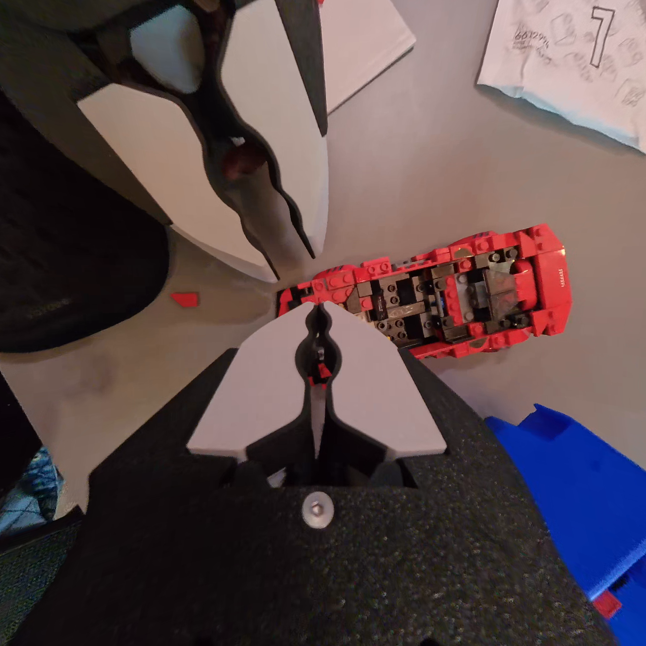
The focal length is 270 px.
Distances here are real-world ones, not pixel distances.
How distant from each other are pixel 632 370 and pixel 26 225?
0.397 m

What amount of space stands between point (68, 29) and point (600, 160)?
11.19 inches

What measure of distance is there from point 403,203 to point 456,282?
0.202 ft

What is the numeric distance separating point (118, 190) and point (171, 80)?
0.049 meters

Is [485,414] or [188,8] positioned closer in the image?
[188,8]

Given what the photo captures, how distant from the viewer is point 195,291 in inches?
6.58

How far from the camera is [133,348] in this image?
16.6 cm

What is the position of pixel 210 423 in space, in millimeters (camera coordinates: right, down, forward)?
(-29, 26, 70)

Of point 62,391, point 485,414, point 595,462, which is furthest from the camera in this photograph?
point 485,414

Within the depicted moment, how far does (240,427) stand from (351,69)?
0.680ft

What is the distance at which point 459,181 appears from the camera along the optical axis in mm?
178

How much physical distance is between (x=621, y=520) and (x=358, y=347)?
11.6 centimetres

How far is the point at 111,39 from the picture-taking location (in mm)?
76

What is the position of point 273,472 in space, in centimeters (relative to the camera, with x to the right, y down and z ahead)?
(-1.3, 4.0, 7.2)

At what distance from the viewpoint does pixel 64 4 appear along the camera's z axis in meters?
0.068

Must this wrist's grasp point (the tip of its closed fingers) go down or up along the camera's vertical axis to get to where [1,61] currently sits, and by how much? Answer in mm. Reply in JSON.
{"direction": "up", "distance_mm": 60}

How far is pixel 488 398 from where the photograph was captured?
7.63 inches

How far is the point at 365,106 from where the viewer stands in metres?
0.168

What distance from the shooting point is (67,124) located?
3.24 inches

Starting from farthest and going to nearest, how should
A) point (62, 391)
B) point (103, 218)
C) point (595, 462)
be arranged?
point (62, 391)
point (103, 218)
point (595, 462)

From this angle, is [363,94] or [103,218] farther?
[363,94]

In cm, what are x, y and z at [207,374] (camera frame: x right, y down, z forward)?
(-3.6, 1.6, 8.4)

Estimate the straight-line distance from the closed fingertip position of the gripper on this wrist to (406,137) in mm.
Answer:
125

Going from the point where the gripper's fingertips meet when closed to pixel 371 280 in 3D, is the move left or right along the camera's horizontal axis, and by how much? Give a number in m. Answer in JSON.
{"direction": "right", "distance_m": 0.030}

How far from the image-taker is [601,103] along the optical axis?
0.175 meters

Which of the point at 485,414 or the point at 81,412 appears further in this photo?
the point at 485,414

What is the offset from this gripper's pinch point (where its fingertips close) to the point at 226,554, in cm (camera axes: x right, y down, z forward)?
(-1.4, 4.7, -9.9)
